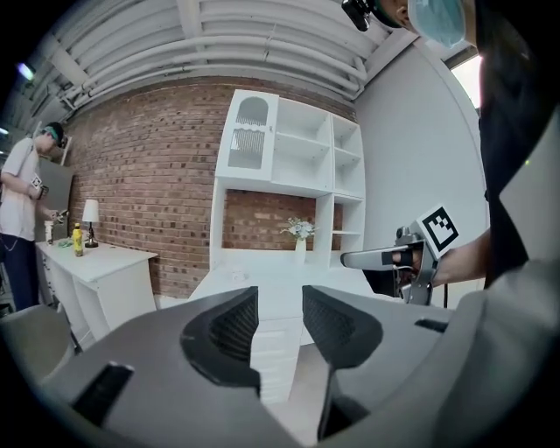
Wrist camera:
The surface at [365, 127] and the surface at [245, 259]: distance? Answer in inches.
It's about 69.5 inches.

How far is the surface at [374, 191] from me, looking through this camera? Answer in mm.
Around 1038 millimeters.

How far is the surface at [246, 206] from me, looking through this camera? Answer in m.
Close to 0.997 meters.

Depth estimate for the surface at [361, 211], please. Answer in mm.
About 899 millimeters from the camera.

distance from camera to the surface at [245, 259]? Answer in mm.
Maybe 926 millimeters.

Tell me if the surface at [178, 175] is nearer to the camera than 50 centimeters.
No.

